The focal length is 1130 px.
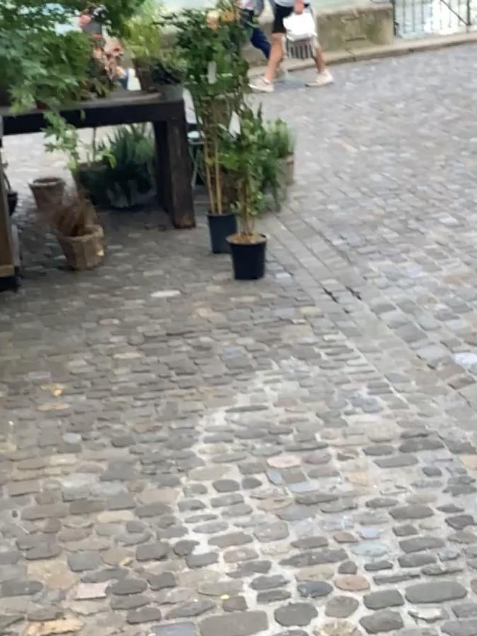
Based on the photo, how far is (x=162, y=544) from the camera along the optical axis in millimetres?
3156

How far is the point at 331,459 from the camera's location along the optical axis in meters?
3.62

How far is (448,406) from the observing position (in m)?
3.97

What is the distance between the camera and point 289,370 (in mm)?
4427

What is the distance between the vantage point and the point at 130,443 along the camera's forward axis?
3844mm
